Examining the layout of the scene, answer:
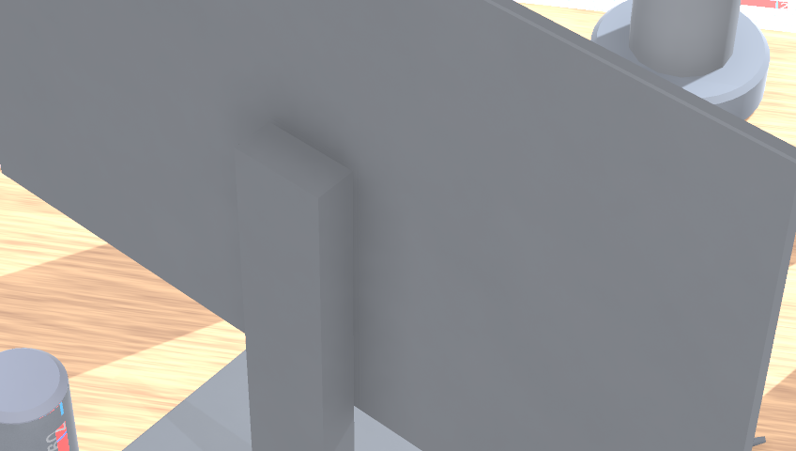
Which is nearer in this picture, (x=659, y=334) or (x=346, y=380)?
(x=659, y=334)

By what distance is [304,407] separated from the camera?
1111 mm

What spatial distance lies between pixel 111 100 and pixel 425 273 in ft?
0.724

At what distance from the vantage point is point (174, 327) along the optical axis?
4.307 ft

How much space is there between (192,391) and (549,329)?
0.365m

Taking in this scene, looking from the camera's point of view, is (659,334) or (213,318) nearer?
(659,334)

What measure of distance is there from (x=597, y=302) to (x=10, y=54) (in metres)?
0.408

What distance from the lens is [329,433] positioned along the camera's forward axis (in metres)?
1.120

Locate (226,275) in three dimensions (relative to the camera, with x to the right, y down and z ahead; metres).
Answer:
(-0.094, 0.028, 1.145)

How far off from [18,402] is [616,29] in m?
0.570

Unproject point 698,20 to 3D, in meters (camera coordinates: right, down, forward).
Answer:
(0.203, -0.138, 1.404)

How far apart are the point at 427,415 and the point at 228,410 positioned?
0.204m

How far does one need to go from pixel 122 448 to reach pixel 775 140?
1.822ft

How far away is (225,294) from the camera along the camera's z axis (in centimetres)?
115.7

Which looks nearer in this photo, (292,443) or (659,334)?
(659,334)

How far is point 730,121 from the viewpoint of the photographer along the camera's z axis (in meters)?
0.821

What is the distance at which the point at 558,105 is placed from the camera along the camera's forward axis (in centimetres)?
88.1

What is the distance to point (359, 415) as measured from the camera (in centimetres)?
124.9

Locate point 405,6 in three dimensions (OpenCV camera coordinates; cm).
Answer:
(0.3, -9.6, 91.2)

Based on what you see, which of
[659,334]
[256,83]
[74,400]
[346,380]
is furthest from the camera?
[74,400]

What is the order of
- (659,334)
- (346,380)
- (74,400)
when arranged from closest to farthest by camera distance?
(659,334) < (346,380) < (74,400)

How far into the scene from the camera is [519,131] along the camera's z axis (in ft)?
2.976

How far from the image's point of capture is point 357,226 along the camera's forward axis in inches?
40.66
